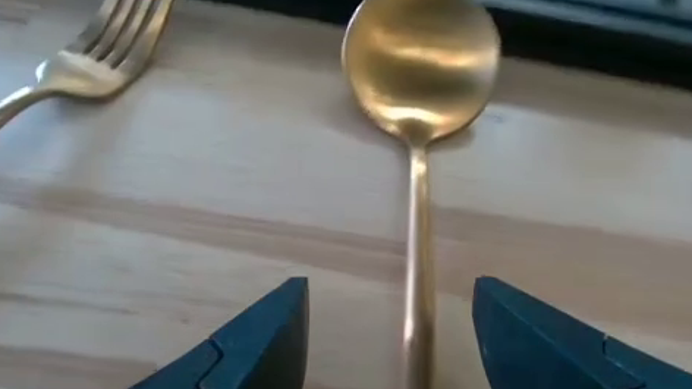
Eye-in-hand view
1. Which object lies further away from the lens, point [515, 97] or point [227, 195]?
point [515, 97]
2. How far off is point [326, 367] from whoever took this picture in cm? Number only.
10.5
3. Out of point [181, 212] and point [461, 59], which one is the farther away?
point [461, 59]
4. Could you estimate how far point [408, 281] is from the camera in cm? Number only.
11.8
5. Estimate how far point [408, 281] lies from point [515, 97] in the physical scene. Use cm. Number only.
8.0
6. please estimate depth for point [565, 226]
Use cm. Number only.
13.0
